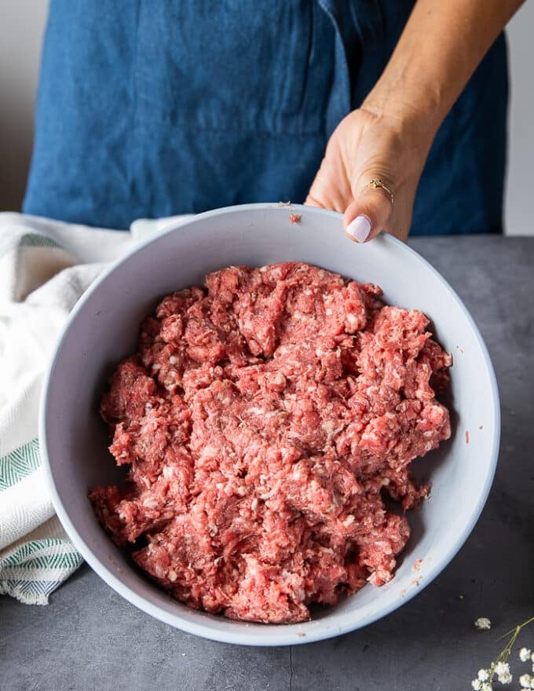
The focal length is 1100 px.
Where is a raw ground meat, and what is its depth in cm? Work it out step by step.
Location: (272, 439)
Endpoints: (181, 599), (360, 285)
Apparent span = √((360 - 181)² + (599 - 285)²) = 361 px
Real span ≈ 20.9 cm
Distance = focal length · real span / apparent span = 1100 · 20.9 / 361 = 63.7 cm
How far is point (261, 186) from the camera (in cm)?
90.7
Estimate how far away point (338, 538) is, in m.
0.630
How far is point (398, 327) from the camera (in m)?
0.651
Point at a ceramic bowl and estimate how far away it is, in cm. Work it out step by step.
Location: (260, 247)
Endpoints: (53, 360), (495, 445)
Apparent span = √((495 - 53)² + (445 - 360)²) = 450 px
Real span ≈ 26.6 cm
Distance = focal length · real span / apparent span = 1100 · 26.6 / 450 = 65.0 cm
